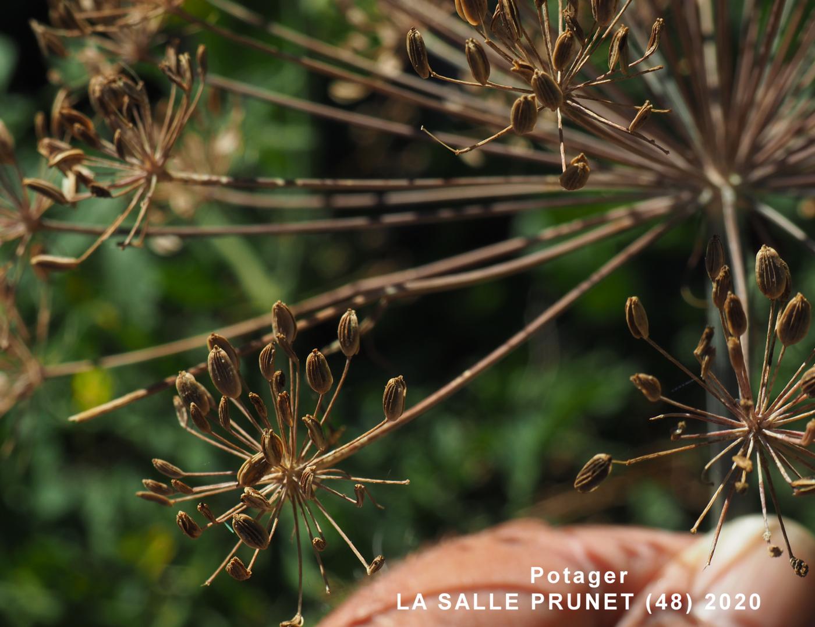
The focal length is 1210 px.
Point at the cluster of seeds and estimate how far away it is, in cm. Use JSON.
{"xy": [271, 447], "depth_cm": 10.1}
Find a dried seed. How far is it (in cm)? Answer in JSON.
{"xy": [770, 272], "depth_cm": 9.8}
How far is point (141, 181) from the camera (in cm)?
12.2
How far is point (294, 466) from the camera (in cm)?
10.5
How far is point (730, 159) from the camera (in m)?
0.13
